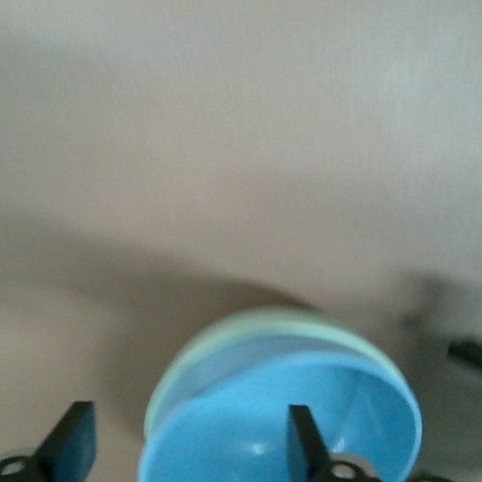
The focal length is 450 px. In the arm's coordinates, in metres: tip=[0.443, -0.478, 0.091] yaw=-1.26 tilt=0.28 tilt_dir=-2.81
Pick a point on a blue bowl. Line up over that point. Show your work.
Blue bowl: pixel (232, 477)
Where the gripper would land: (195, 376)
Offset right in the image ≈ 0.018 m
Offset up in the image ≈ -0.085 m
Image right, in the arm's axes = (cos(yaw), sin(yaw)) = (cos(-1.26), sin(-1.26)) = (0.306, -0.952)
Image up, in the arm's axes = (-sin(yaw), cos(yaw)) = (0.952, 0.306)
Move = offset right · image right + offset up · image up = 0.018 · (0.306, -0.952) + (-0.085) · (0.952, 0.306) = (-0.075, -0.043) m
New position = tip + move = (0.443, -0.478) + (-0.075, -0.043) = (0.368, -0.521) m
Distance to move = √((-0.075)² + (-0.043)²) = 0.086 m
Lined up already (within 0.02 m)? 0.086 ≥ 0.02, so no
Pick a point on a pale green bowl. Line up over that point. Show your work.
Pale green bowl: pixel (244, 324)
Where the gripper would land: (195, 376)
Offset right in the image ≈ 0.024 m
Offset up in the image ≈ 0.009 m
Image right, in the arm's axes = (cos(yaw), sin(yaw)) = (cos(-1.26), sin(-1.26)) = (0.306, -0.952)
Image up, in the arm's axes = (-sin(yaw), cos(yaw)) = (0.952, 0.306)
Move = offset right · image right + offset up · image up = 0.024 · (0.306, -0.952) + 0.009 · (0.952, 0.306) = (0.016, -0.020) m
New position = tip + move = (0.443, -0.478) + (0.016, -0.020) = (0.459, -0.498) m
Distance to move = √(0.016² + (-0.020)²) = 0.026 m
Lined up already (within 0.02 m)? 0.026 ≥ 0.02, so no
